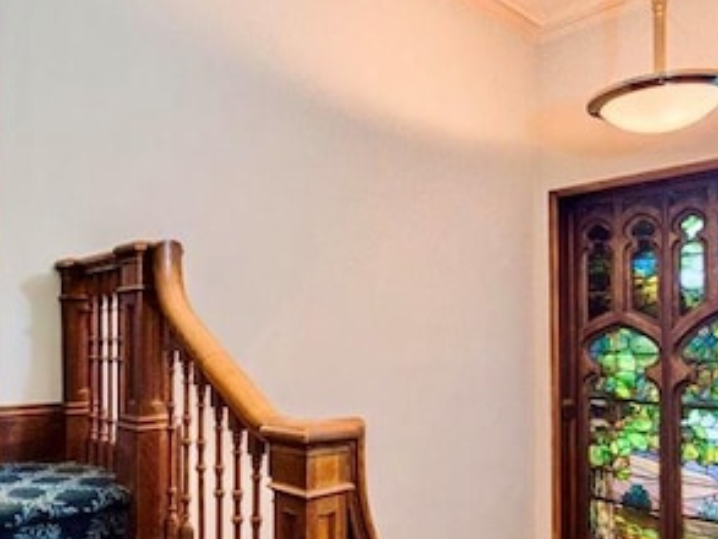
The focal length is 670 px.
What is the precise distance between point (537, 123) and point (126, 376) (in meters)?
3.17

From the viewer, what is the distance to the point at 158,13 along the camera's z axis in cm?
262

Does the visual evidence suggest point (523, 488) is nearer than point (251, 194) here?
No

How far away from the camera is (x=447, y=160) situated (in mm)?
3683

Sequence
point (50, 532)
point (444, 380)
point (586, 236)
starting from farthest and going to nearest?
1. point (586, 236)
2. point (444, 380)
3. point (50, 532)

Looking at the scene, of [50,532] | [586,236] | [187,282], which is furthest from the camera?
[586,236]

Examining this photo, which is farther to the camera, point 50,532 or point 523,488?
point 523,488

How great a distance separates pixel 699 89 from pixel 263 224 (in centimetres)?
168

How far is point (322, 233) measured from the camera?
3036 millimetres

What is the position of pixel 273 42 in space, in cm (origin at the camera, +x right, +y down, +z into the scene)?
(-37, -93, 297)

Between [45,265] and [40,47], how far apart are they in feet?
2.39

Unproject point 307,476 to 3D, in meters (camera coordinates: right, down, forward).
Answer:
(-0.11, 0.44, 1.38)

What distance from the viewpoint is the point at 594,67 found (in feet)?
13.5

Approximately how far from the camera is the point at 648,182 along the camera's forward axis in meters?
3.83

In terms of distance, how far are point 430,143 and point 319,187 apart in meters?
0.81

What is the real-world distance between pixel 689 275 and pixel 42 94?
326cm

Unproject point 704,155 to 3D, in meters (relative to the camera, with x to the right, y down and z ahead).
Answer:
(1.75, -0.55, 3.61)

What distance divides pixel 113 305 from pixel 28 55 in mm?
902

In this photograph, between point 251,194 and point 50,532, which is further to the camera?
point 251,194

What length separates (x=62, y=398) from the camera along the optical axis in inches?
89.6

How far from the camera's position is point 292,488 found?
140 cm

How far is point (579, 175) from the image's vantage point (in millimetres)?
4093

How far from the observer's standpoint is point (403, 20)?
11.6 feet
